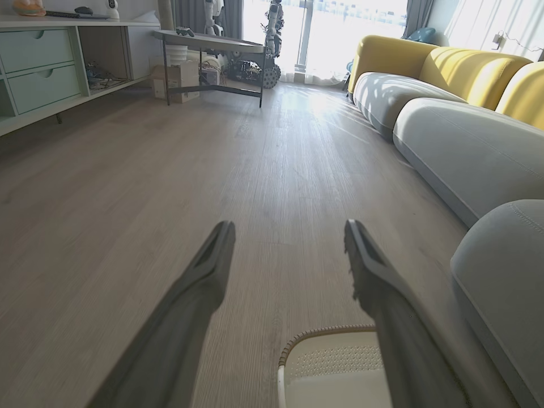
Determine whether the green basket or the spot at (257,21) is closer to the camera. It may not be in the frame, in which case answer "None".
None
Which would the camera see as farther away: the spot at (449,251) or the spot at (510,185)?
the spot at (449,251)
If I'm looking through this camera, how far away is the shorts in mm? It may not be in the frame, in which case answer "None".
None
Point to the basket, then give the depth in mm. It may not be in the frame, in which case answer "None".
(327,357), 474 mm
